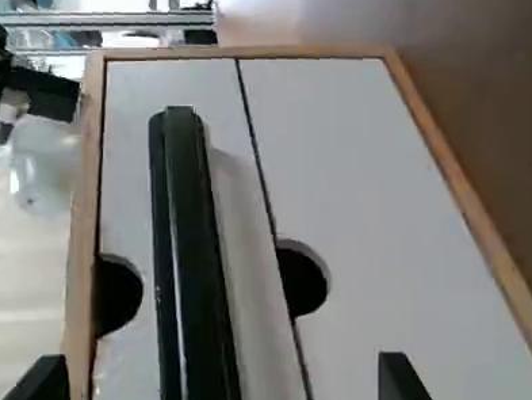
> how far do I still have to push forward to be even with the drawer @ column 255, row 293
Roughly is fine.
approx. 7 centimetres
